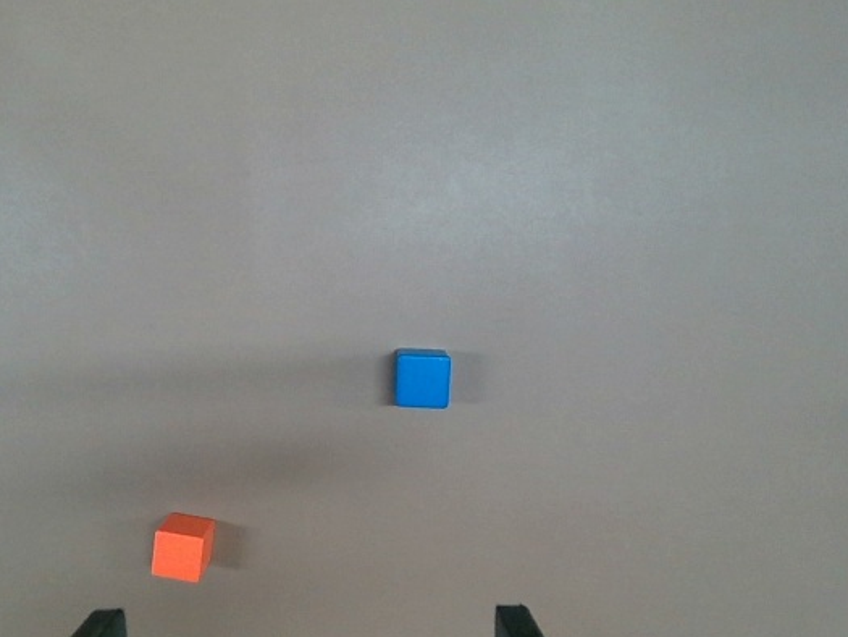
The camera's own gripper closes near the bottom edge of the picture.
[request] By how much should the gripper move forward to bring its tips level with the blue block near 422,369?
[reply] 42.5 centimetres.
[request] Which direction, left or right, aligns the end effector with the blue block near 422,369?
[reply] Right.
